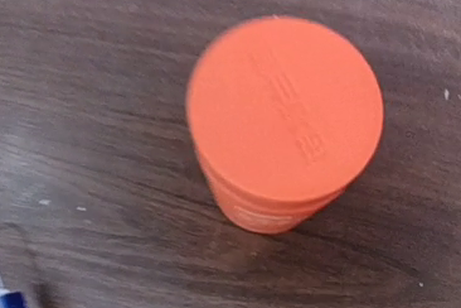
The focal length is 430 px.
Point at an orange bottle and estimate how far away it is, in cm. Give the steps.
Pixel: (285, 106)
Opposite edges: (198, 160), (372, 73)
Size in the image = sqrt((372 - 198)**2 + (160 - 73)**2) = 195 px
Real size ~ 5.2 cm
Depth = focal length * real size / size in the image = 430 * 5.2 / 195 = 11.5 cm
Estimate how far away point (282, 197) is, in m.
0.104
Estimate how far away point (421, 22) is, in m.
0.227
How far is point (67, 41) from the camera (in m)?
0.232
